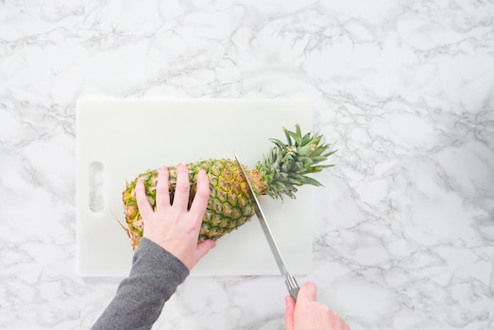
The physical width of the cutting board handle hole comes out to 0.024 m.
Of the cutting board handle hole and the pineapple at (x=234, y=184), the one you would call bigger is the pineapple.
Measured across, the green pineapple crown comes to 0.102 m.
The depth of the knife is 1.171 m.
